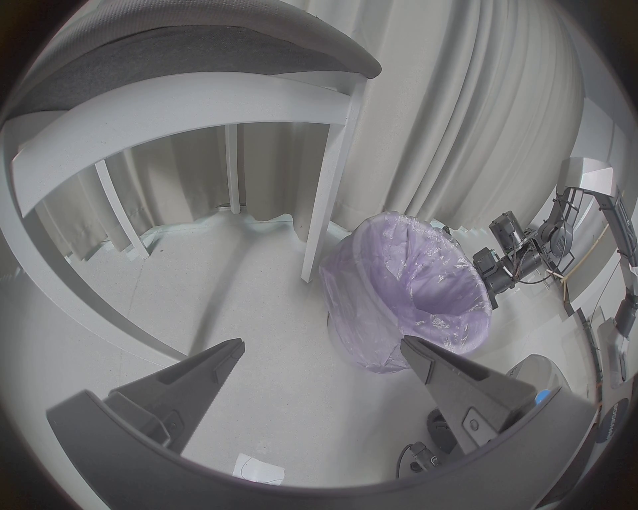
1. Who's closer to the camera, the surface at (391, 358) or the surface at (272, 409)?
The surface at (391, 358)
2. So how far away from us is the surface at (376, 136) in this picture?
Approximately 0.381 m
3. Can you measure the surface at (284, 179) to the surface at (169, 191)?
Approximately 0.346 m
4. Say which is nearer to the lens: the surface at (284, 179) or the surface at (376, 131).
The surface at (376, 131)
5. Work out how far the surface at (419, 131) is from the camera's viewpoint.
Approximately 0.383 m
6. How far do you reckon the surface at (376, 131) is from the surface at (376, 136)?
Approximately 0.015 m
